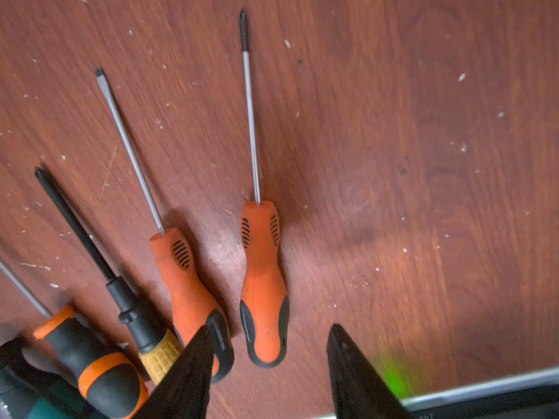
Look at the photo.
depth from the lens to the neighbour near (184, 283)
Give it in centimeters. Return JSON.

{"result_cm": 12}

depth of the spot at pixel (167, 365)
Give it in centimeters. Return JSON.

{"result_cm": 14}

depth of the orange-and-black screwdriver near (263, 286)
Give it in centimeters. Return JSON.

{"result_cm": 11}

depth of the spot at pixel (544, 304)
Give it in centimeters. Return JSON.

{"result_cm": 14}

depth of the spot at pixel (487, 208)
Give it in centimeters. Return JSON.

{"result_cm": 12}

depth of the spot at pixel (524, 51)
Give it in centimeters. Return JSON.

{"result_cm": 9}

